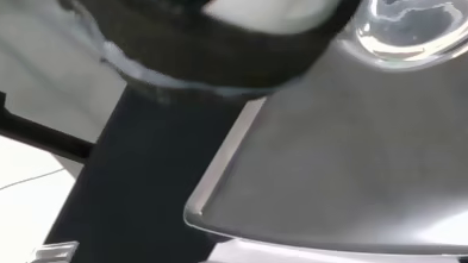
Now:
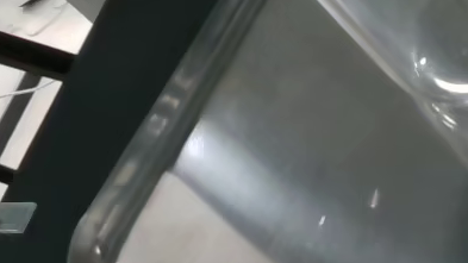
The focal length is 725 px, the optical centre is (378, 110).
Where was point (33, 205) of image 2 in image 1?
[76, 243]
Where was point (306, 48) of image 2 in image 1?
[315, 103]
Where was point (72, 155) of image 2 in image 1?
[105, 207]
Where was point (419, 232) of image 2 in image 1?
[387, 176]
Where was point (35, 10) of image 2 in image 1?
out of view
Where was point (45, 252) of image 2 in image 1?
out of view
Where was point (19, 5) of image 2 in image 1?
out of view
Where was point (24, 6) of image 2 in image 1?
out of view
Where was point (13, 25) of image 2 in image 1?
out of view
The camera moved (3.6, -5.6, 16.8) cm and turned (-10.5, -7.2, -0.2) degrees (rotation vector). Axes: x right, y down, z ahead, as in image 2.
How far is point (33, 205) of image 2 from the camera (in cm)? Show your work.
Same point in image 1: (76, 243)
Lens distortion: too large to triangulate
Depth by eye: about 40.0 cm
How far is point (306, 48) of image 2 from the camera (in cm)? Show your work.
Same point in image 1: (315, 103)
Lens distortion: small
Without the rotation = (315, 103) rotated by (10.5, 7.2, 0.2) degrees = (406, -32)
Disparity in x = 406 - 306 = 100 px
Pixels from centre = 406 - 378 = 28 px
Depth = (focal length * move right - pixels from centre * move ahead) / disparity = (725 * 3.6 - 28 * 16.8) / 100 = (2610 - 470.4) / 100 = 2139.6 / 100 = 21.4 cm
